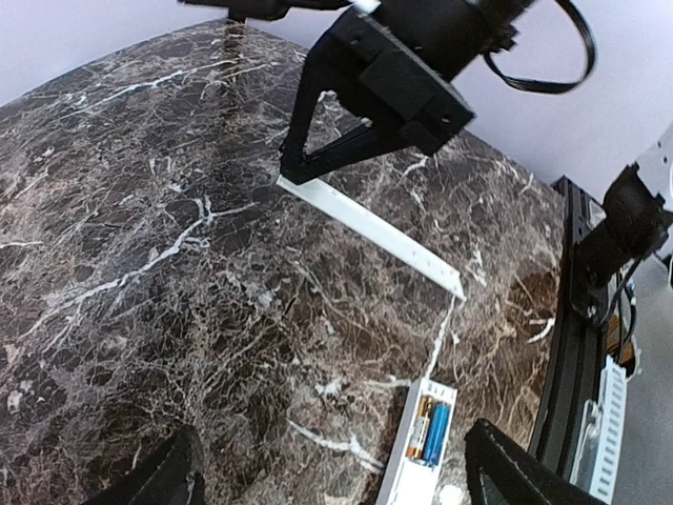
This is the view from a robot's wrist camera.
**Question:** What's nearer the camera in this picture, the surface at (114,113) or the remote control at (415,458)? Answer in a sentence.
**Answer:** Between the surface at (114,113) and the remote control at (415,458), the one closer to the camera is the remote control at (415,458).

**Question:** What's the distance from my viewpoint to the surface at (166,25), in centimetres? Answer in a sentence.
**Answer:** Measured from the camera, the surface at (166,25) is 52.5 cm away.

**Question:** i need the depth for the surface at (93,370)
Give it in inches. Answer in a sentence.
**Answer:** The surface at (93,370) sits 7.7 in from the camera.

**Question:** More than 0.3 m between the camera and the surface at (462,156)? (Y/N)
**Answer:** Y

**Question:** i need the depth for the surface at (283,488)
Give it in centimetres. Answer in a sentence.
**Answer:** From the viewpoint of this photo, the surface at (283,488) is 18.7 cm away.

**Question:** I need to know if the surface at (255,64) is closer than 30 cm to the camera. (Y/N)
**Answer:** N

